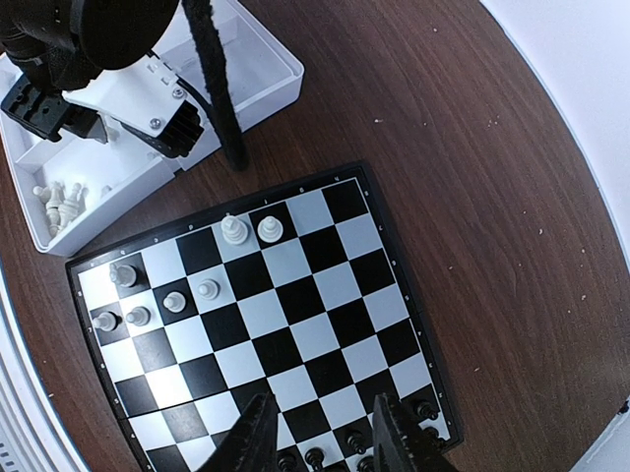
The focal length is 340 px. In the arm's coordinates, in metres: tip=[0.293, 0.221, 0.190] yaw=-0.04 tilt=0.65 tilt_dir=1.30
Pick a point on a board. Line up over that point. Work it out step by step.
Board: pixel (313, 322)
Spot straight below the gripper: (290, 349)
Error right in the image ≈ 0.018 m
Error up in the image ≈ 0.021 m
Image right, in the arm's axes = (cos(yaw), sin(yaw)) = (cos(-0.04), sin(-0.04)) = (0.999, -0.040)
Image up, in the arm's axes = (-sin(yaw), cos(yaw)) = (0.040, 0.999)
Move = error right × image right + error up × image up = 0.018 × (0.999, -0.040) + 0.021 × (0.040, 0.999) = (0.019, 0.020) m
New position = tip + move = (0.293, 0.221) + (0.019, 0.020) = (0.312, 0.241) m
Distance to move = √(0.019² + 0.020²) = 0.028 m
Lined up before the move (within 0.02 m)? 0.028 ≥ 0.02, so no
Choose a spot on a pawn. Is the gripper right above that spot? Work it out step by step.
Pawn: pixel (139, 317)
Spot straight below the gripper: (290, 349)
Error right in the image ≈ -0.119 m
Error up in the image ≈ 0.022 m
Image right, in the arm's axes = (cos(yaw), sin(yaw)) = (cos(-0.04), sin(-0.04)) = (0.999, -0.040)
Image up, in the arm's axes = (-sin(yaw), cos(yaw)) = (0.040, 0.999)
Move = error right × image right + error up × image up = -0.119 × (0.999, -0.040) + 0.022 × (0.040, 0.999) = (-0.118, 0.027) m
New position = tip + move = (0.293, 0.221) + (-0.118, 0.027) = (0.175, 0.248) m
Distance to move = √((-0.118)² + 0.027²) = 0.121 m
Lined up (within 0.02 m)? 0.121 ≥ 0.02, so no
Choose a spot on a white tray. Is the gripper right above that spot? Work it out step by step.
White tray: pixel (266, 74)
Spot straight below the gripper: (290, 349)
Error right in the image ≈ -0.025 m
Error up in the image ≈ 0.253 m
Image right, in the arm's axes = (cos(yaw), sin(yaw)) = (cos(-0.04), sin(-0.04)) = (0.999, -0.040)
Image up, in the arm's axes = (-sin(yaw), cos(yaw)) = (0.040, 0.999)
Move = error right × image right + error up × image up = -0.025 × (0.999, -0.040) + 0.253 × (0.040, 0.999) = (-0.015, 0.254) m
New position = tip + move = (0.293, 0.221) + (-0.015, 0.254) = (0.278, 0.475) m
Distance to move = √((-0.015)² + 0.254²) = 0.254 m
Lined up (within 0.02 m)? 0.254 ≥ 0.02, so no
